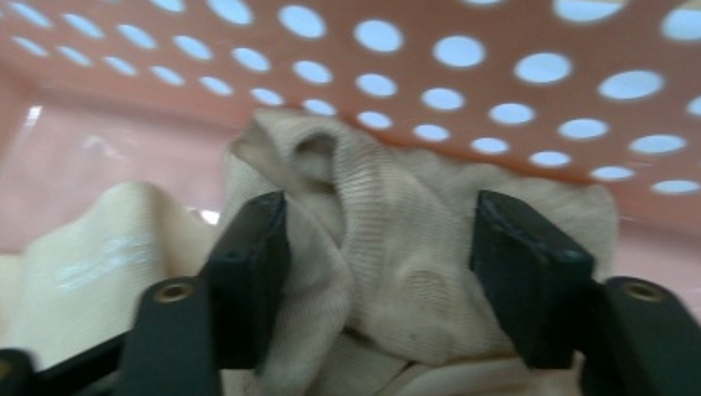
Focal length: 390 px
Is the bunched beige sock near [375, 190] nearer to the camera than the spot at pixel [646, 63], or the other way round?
spot at pixel [646, 63]

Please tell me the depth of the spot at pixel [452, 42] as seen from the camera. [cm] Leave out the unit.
7.0

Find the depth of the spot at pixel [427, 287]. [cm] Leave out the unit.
8.5

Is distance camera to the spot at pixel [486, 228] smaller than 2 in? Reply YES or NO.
NO

